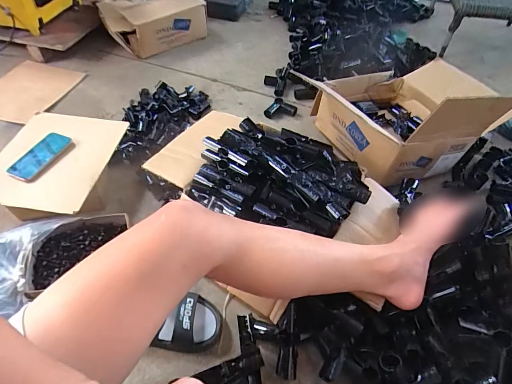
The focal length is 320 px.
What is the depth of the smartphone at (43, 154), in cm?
78.2
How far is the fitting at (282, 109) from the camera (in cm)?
106.4
